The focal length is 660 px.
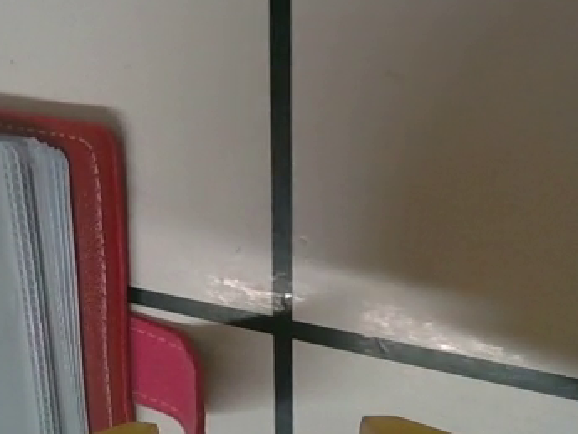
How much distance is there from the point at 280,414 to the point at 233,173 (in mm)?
50

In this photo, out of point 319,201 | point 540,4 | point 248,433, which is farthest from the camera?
point 248,433

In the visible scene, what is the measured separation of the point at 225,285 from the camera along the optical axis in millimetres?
128

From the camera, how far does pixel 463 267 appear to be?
10.8cm

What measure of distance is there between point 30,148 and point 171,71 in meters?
0.035

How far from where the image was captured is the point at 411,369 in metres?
0.118

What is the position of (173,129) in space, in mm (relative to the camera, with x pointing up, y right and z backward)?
(16, -22, -121)

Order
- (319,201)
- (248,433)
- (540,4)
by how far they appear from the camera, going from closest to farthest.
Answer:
(540,4), (319,201), (248,433)

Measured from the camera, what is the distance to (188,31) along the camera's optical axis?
114mm

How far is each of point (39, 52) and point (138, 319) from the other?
0.190ft

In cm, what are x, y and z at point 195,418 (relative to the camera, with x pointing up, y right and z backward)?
(-4.1, -1.9, -13.6)

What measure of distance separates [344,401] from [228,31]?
7.0 centimetres

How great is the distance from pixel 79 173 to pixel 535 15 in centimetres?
8.7

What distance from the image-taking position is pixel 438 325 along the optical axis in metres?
0.113

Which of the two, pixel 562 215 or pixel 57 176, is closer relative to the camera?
pixel 562 215

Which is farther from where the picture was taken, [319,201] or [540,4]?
[319,201]

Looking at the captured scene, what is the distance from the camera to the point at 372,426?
0.281 ft

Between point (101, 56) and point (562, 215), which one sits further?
point (101, 56)

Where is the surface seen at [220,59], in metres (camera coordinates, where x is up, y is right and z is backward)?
(0.027, -0.012, -0.113)

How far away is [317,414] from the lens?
12.9 cm

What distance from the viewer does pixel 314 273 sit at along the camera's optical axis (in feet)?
0.391

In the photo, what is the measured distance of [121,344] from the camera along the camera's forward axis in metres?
0.140

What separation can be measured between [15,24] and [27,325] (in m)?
0.065
